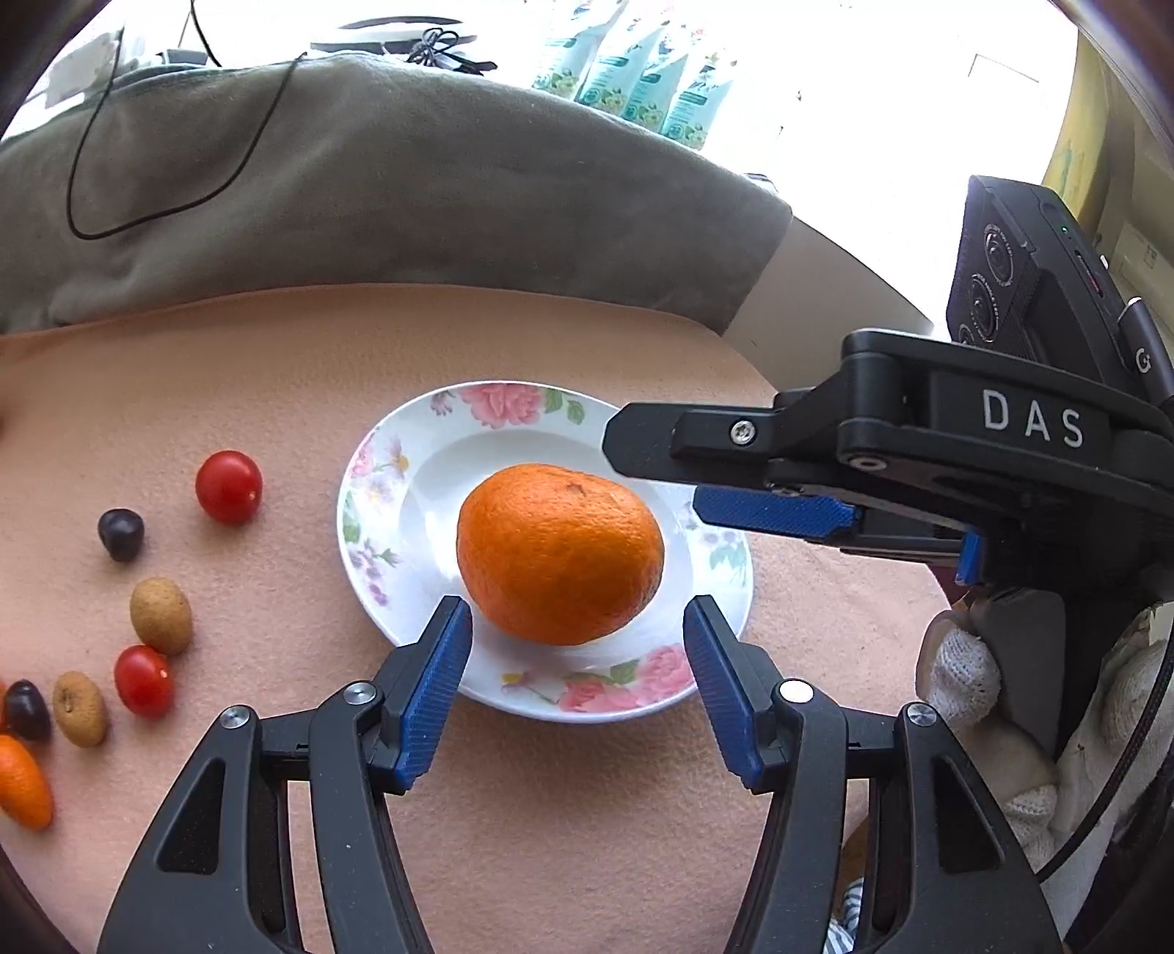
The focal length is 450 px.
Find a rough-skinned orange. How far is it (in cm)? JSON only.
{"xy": [560, 555], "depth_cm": 12.4}
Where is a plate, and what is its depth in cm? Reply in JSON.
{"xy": [409, 478], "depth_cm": 18.8}
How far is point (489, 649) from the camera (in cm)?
14.5
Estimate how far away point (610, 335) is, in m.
0.38
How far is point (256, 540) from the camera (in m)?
0.16
